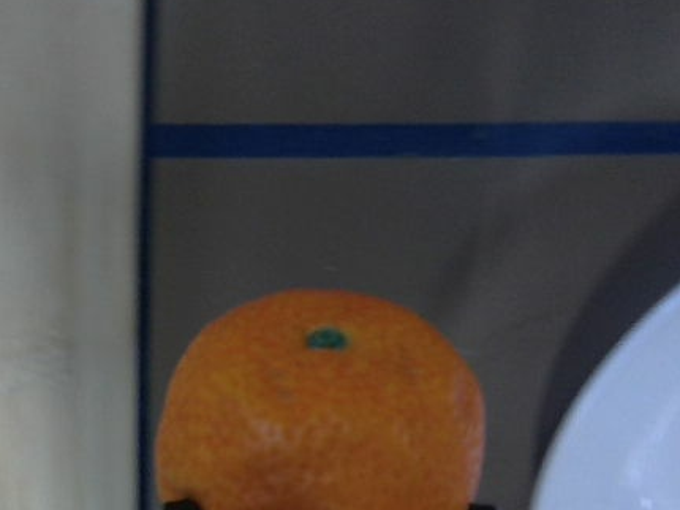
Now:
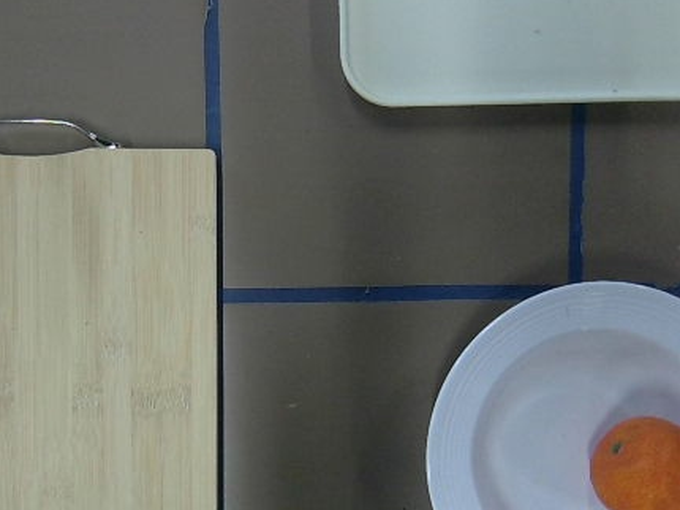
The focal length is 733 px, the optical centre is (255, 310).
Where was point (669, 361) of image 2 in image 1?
out of view
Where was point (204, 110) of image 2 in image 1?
out of view
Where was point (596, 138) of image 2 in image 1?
out of view
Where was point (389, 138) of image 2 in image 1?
out of view
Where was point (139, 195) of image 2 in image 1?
out of view
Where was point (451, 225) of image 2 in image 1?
out of view
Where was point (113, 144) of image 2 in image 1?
out of view
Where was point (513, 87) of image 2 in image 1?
out of view
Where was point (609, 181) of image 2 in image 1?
out of view
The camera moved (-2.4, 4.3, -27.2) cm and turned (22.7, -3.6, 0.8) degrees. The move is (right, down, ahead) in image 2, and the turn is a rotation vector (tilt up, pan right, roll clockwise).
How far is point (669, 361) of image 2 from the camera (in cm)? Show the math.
Match in image 1: out of view, so can't triangulate
Depth by eye ≈ 47.0 cm
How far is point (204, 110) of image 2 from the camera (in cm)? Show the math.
Match in image 1: out of view, so can't triangulate
Depth by eye ≈ 48.0 cm
